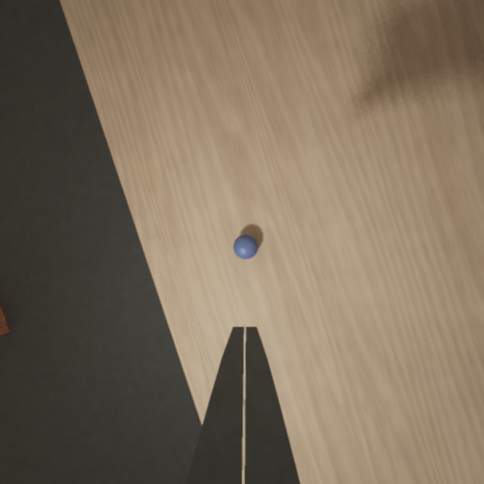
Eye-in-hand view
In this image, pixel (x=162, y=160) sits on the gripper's left.
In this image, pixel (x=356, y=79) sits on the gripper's right.
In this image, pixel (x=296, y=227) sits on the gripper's right.
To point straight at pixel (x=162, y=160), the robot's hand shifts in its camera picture up.
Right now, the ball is 9.3 in from the gripper tips.
